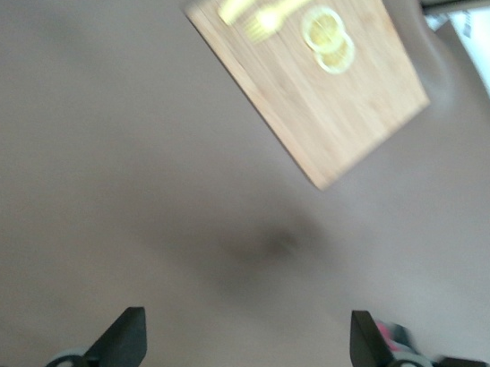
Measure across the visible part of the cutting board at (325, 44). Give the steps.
True span ≈ 24.5 cm
Opposite edges: (250, 100), (382, 2)
Span in pixels = √((382 − 250)² + (100 − 2)²) = 164 px
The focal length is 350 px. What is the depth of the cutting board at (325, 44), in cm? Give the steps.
Depth = focal length × true span ÷ span in pixels = 350 × 24.5 ÷ 164 = 52.3 cm
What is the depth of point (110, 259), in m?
0.56
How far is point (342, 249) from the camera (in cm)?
66.4
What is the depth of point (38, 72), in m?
0.44
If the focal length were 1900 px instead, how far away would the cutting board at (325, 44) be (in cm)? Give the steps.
Depth = focal length × true span ÷ span in pixels = 1900 × 24.5 ÷ 164 = 283.8 cm
